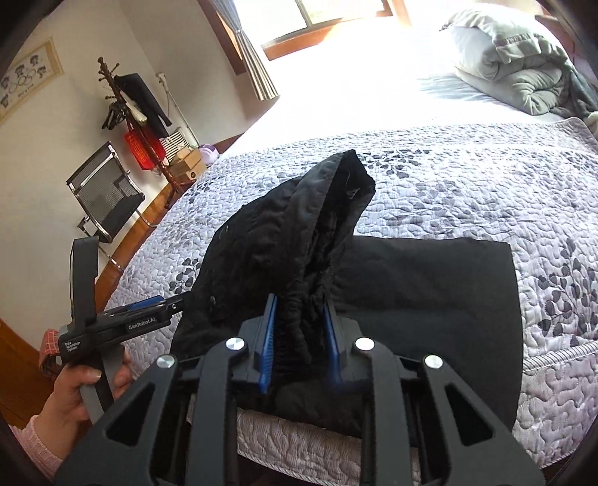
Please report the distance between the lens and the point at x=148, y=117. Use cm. 141.1
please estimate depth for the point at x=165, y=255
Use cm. 48.9
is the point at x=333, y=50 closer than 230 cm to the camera Yes.
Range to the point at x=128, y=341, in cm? 34.7
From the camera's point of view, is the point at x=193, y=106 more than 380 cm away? No.
